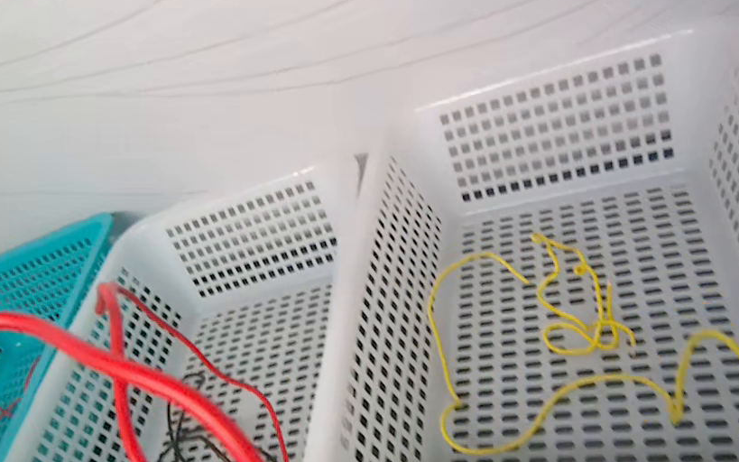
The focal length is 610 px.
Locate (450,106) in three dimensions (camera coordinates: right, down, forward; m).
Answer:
(0.064, -0.095, 0.516)

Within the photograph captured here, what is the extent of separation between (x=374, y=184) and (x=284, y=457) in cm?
20.2

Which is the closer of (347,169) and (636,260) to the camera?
(636,260)

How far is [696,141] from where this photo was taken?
48.5 cm

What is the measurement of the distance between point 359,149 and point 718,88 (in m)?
0.285

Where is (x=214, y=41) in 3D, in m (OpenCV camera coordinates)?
(-0.138, -0.157, 0.527)

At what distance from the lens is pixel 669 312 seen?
0.419m

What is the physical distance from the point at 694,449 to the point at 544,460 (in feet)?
0.255

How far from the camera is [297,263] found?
57.8 cm

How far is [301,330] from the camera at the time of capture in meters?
0.538

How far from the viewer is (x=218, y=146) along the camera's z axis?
0.598 metres

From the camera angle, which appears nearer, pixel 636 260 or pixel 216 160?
pixel 636 260

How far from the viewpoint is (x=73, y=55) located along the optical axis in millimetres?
540

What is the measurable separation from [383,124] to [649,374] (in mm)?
296

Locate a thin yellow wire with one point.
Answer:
(595, 381)

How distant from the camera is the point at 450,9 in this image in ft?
1.662

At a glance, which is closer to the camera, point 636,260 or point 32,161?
point 636,260

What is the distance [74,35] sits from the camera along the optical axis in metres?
0.528
